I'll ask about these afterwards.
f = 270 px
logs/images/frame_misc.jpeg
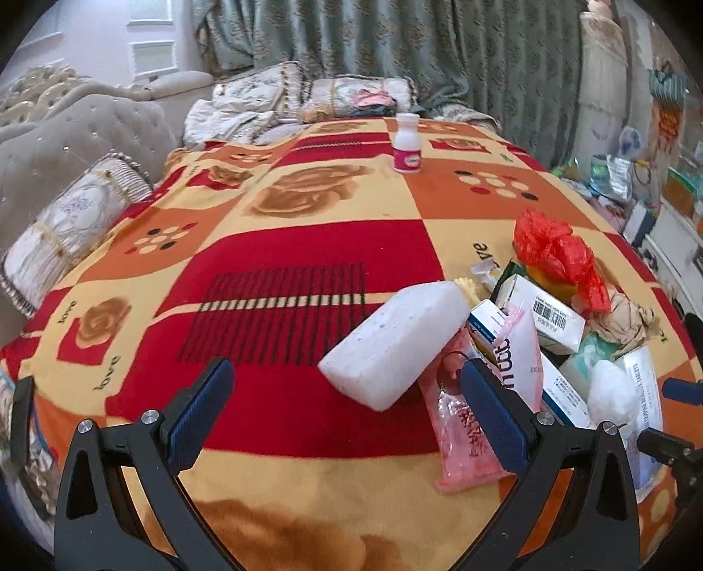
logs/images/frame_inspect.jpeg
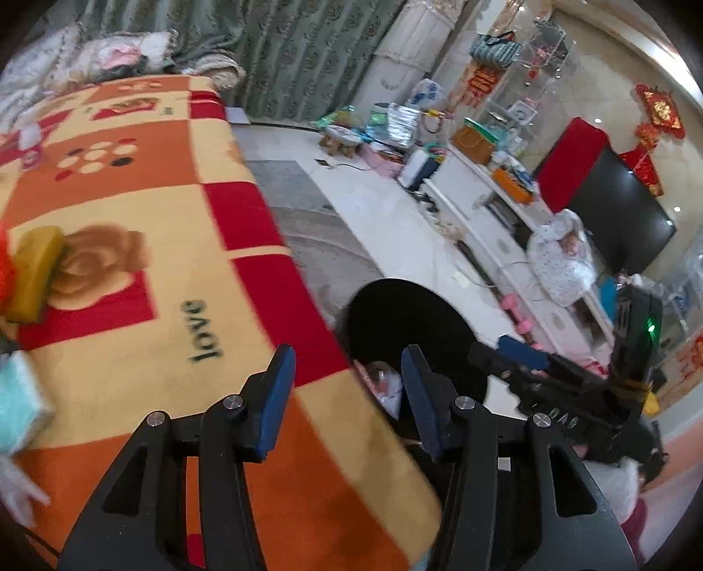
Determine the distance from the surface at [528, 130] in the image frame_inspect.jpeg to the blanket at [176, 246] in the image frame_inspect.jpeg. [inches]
78.8 in

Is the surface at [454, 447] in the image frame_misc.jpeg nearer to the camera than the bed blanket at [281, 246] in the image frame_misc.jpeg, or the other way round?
The surface at [454, 447] in the image frame_misc.jpeg, by the look of it.

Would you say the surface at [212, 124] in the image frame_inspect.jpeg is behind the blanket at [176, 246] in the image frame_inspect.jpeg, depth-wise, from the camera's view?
yes

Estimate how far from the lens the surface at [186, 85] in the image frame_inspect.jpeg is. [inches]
It's about 20.1 in away.

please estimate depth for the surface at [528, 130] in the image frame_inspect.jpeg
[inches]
Approximately 50.4 in.

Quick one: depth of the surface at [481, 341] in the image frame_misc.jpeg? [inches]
It's about 5.9 in away.

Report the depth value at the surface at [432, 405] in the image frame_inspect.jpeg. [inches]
3.1 in from the camera.

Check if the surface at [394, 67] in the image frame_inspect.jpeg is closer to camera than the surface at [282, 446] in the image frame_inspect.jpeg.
no

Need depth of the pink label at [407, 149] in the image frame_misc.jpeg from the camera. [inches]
Maybe 15.6 in.

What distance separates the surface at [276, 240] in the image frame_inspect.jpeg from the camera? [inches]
Depth: 10.8 in.

